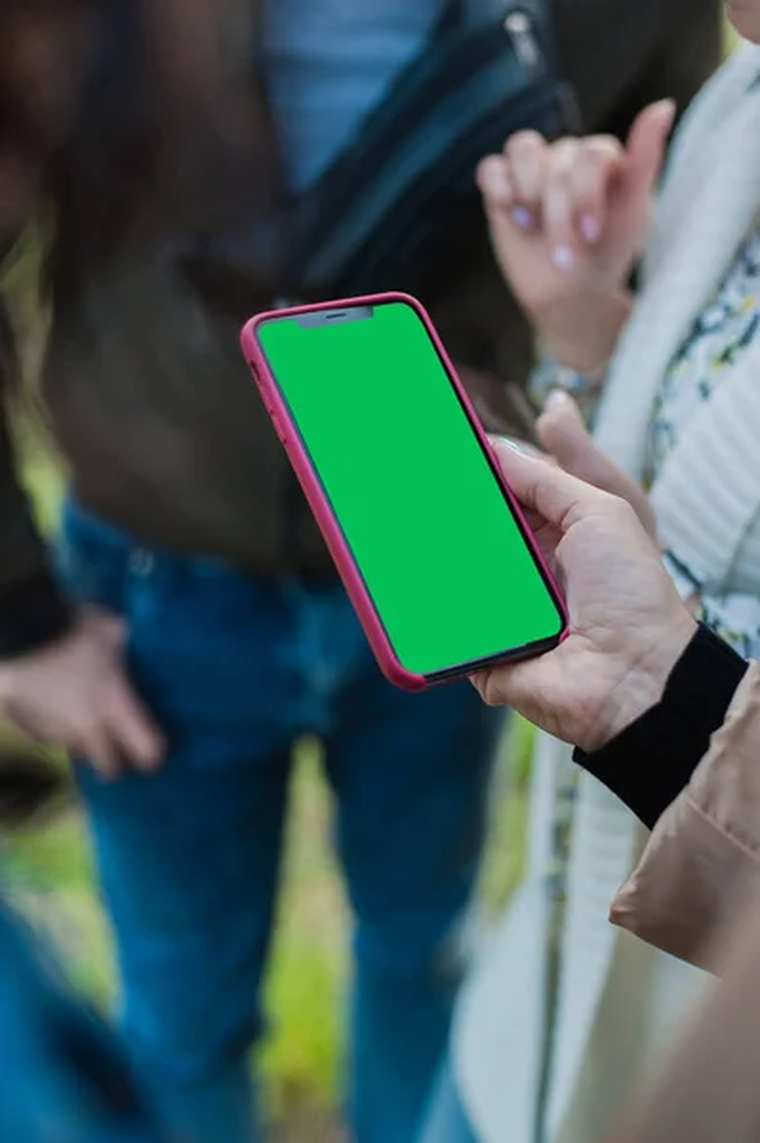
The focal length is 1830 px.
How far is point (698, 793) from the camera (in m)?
0.594
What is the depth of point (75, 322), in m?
0.882
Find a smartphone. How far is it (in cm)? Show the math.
Location: (402, 488)
Endpoints: (311, 305), (494, 663)
Size in pixels = √((494 - 311)² + (663 - 305)²) = 402 px
Physical size ≈ 14.6 cm
Distance from the camera = focal length × physical size / size in pixels = 1830 × 14.6 / 402 = 66.5 cm
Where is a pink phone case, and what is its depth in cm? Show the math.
Location: (324, 503)
Endpoints: (298, 309), (450, 679)
Size in pixels = √((450 - 298)² + (679 - 309)²) = 400 px
Physical size ≈ 14.2 cm
Distance from the camera = focal length × physical size / size in pixels = 1830 × 14.2 / 400 = 65.0 cm
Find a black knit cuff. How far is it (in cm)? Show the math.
Location: (671, 730)
Endpoints: (621, 801), (730, 648)
Size in pixels = √((730 - 621)² + (801 - 648)²) = 188 px
Physical size ≈ 6.3 cm
Distance from the camera = focal length × physical size / size in pixels = 1830 × 6.3 / 188 = 61.3 cm
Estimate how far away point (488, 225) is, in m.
0.871
